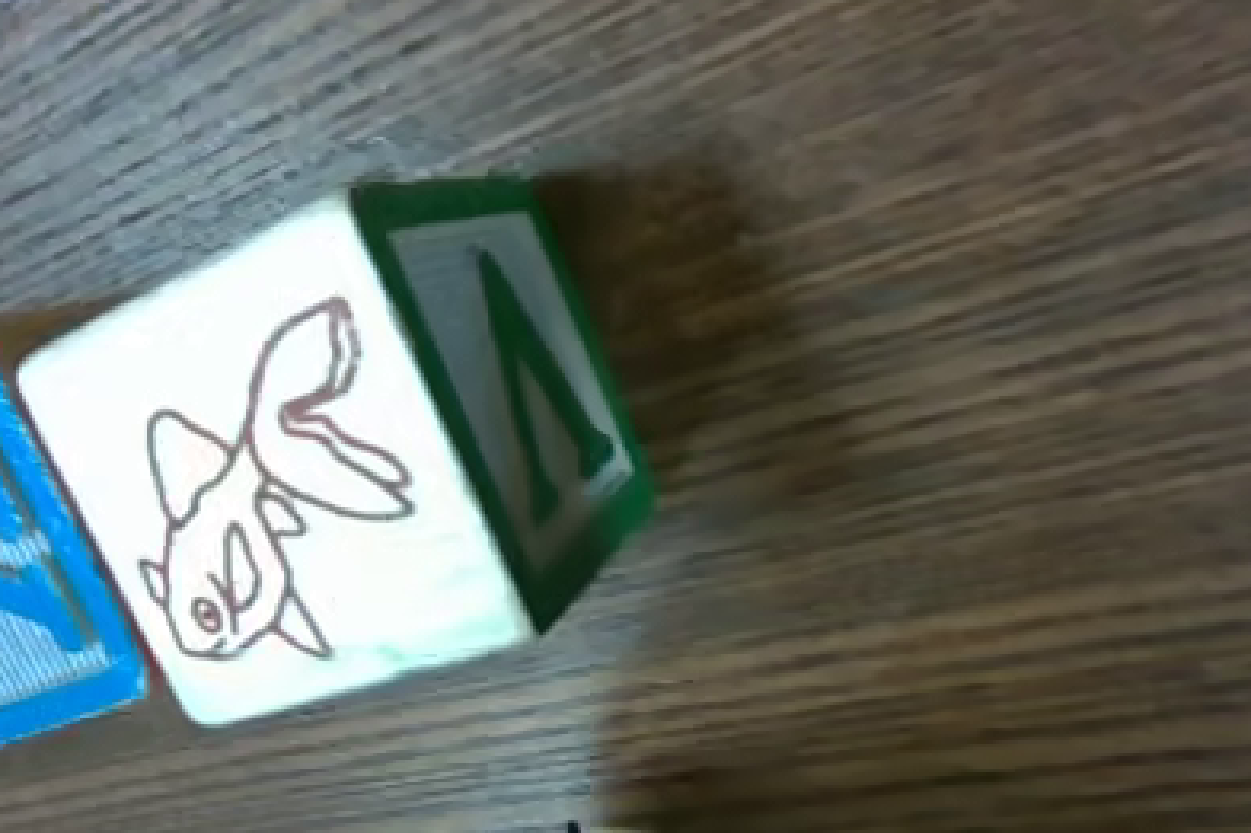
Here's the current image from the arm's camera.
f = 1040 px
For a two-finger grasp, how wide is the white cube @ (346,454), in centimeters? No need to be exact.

about 3 cm

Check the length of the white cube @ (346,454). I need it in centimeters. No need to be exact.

about 4 cm

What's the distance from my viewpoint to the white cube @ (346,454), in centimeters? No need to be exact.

about 6 cm

